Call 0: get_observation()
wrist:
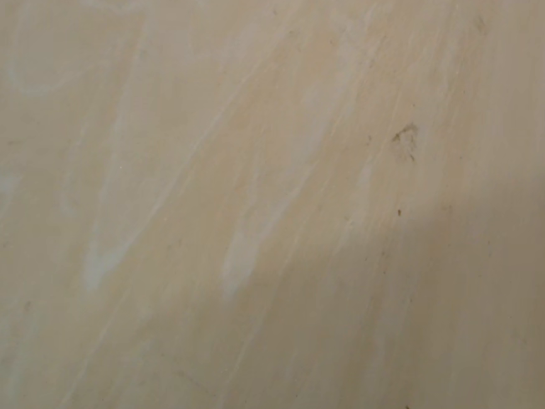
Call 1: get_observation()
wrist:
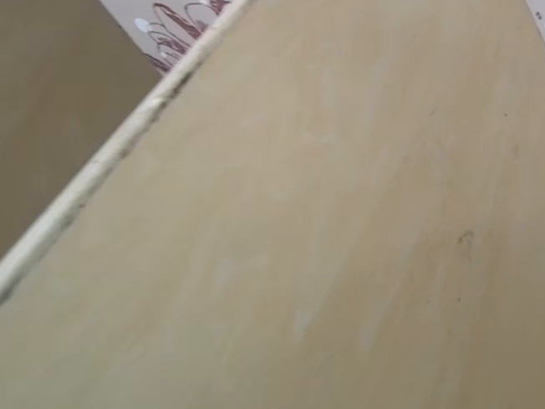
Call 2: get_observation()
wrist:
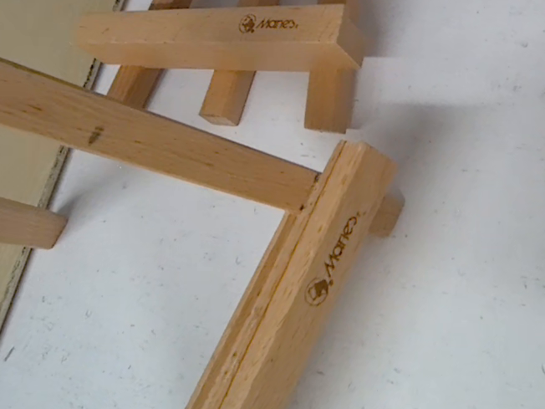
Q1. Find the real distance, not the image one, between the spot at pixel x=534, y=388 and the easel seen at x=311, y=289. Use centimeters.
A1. ~9.7 cm.

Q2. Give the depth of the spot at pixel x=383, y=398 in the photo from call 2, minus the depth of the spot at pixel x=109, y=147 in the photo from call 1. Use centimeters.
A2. 9.9 cm.

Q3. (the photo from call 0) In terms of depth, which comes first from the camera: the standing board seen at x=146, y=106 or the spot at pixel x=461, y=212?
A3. The standing board seen at x=146, y=106.

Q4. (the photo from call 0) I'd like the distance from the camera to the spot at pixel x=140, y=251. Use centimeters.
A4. ~14.1 cm.

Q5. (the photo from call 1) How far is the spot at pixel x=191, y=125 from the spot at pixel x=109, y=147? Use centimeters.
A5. ~2.2 cm.

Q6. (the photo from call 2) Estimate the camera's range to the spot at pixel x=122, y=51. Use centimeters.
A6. ~36.0 cm.

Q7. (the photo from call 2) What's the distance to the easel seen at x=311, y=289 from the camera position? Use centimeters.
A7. ~21.8 cm.

